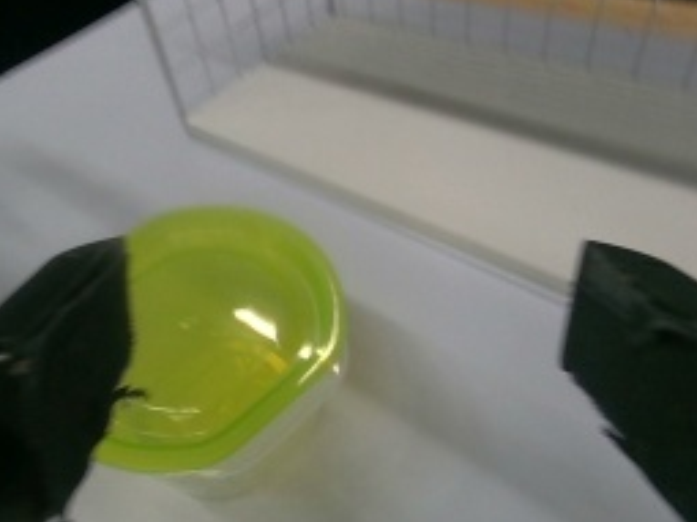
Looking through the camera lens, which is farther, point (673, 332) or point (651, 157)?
point (651, 157)

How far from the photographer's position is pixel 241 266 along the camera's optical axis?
219 millimetres

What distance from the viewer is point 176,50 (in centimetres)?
46.0

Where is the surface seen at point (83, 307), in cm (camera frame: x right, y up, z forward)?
(-3.1, -0.5, 6.6)

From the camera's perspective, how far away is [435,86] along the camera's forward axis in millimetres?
357

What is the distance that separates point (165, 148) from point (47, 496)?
33.3cm

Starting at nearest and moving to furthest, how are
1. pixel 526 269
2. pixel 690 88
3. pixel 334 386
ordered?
1. pixel 334 386
2. pixel 526 269
3. pixel 690 88

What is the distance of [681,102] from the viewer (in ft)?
1.059

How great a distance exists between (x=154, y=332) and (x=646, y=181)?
0.229 m

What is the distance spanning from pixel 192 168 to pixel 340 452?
0.203m

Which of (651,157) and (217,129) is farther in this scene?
(217,129)

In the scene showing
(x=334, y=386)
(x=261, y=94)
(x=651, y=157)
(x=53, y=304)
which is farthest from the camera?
(x=261, y=94)

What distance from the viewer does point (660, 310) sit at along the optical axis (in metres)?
0.078

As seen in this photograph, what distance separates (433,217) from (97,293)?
8.93 inches

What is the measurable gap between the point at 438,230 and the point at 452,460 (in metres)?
0.106

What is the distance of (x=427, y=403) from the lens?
0.772 ft

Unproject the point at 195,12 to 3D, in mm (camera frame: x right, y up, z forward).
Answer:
(-134, 217, 503)

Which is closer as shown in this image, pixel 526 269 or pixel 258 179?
pixel 526 269

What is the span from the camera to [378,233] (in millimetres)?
300

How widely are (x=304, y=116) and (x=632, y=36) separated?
20.3 centimetres

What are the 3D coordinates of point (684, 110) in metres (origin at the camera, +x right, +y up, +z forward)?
(0.170, 0.077, 0.318)

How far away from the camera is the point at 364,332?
0.260m

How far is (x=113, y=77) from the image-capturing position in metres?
0.439
